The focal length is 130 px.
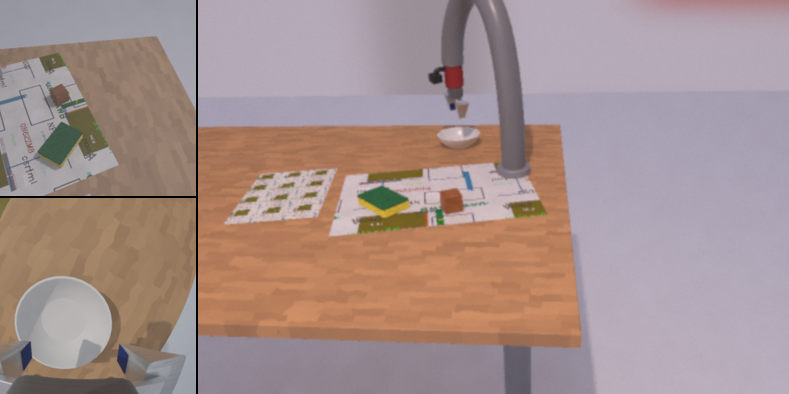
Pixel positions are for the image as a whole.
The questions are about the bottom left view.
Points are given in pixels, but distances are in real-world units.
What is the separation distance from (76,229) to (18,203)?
0.405 feet

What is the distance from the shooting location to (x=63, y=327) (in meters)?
0.194

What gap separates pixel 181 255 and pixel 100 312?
21.0 cm

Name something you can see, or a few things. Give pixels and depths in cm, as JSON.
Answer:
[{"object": "bowl", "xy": [63, 322], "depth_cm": 19.3}]

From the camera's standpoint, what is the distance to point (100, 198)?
0.191m

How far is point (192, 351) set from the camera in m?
1.454

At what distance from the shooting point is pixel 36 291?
160 millimetres

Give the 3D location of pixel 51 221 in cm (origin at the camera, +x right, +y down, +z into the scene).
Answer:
(-7.2, -12.2, 18.0)

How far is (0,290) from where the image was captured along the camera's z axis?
0.172 metres

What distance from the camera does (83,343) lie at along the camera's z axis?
192mm

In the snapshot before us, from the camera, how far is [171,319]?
0.238 meters

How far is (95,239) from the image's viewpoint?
0.196 meters

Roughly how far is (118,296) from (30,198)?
0.770ft

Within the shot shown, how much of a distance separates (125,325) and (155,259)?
0.129 m

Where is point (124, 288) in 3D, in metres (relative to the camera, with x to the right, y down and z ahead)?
(0.043, -0.011, 0.211)
